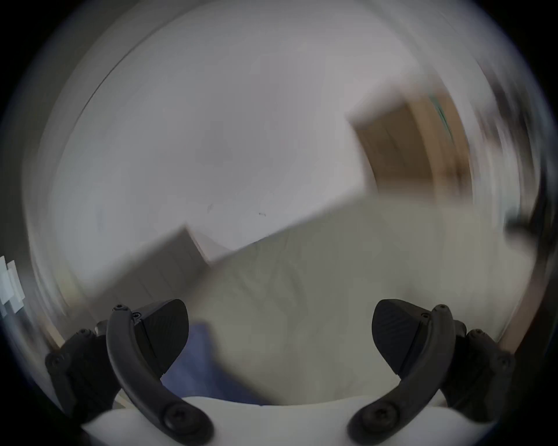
The real-world distance between the spot at (411, 202) and the spot at (149, 221) is approximately 72.6 in.
Of the spot at (411, 202) and the spot at (200, 206), the shallower in depth is the spot at (411, 202).
In the depth comparison of the spot at (149, 221) and the spot at (320, 332), the closer one is the spot at (320, 332).
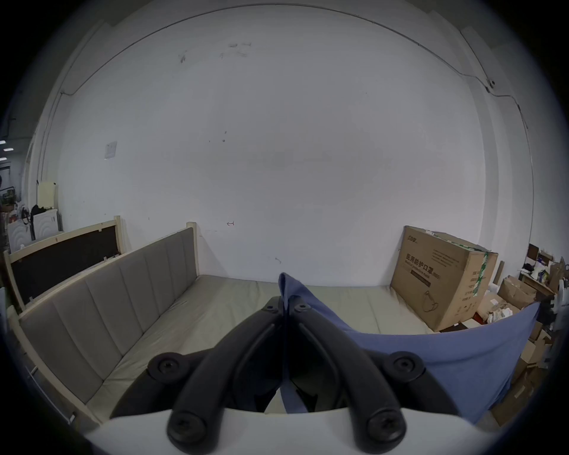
The real-world distance between the spot at (203, 262) and the spot at (315, 262) is approximately 31.2 in.
In the depth comparison of the spot at (366, 146) and the spot at (169, 258), the closer one is the spot at (169, 258).
